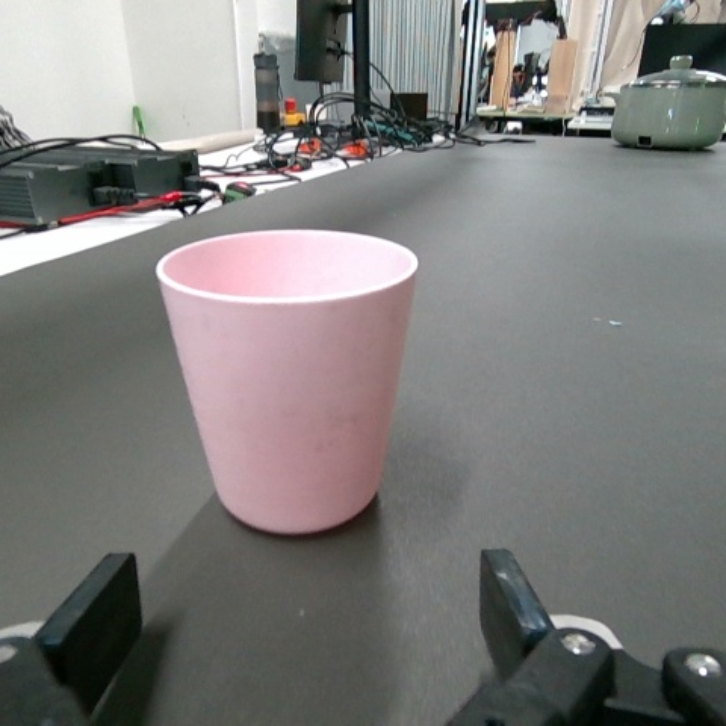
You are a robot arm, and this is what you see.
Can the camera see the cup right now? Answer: Yes
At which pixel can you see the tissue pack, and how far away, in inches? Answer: I don't see the tissue pack anywhere in the frame.
